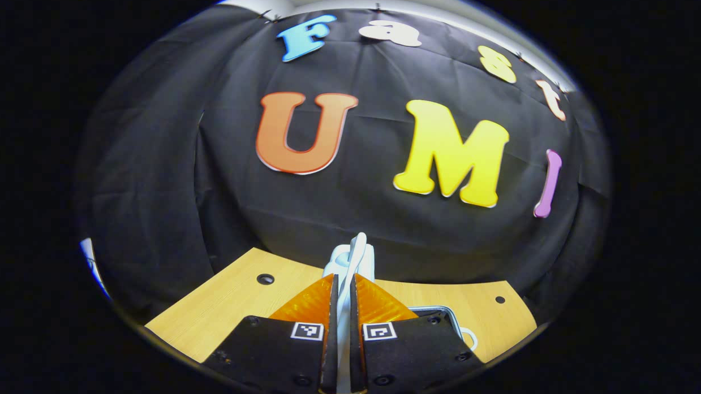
Along the camera's viewing axis, pixel <383, 94> is 41.3 cm out.
The camera is separated from pixel <459, 111> by 38.0 cm.
From the viewpoint of this photo, pixel <219, 289> is 30.5 cm away.
Between pixel <375, 310> and pixel <277, 167>, the lens is nearest to pixel <375, 310>.
The depth of pixel <368, 299> is 9.6 cm.
Along the camera's viewing axis, pixel <327, 145> is 45.7 cm out.
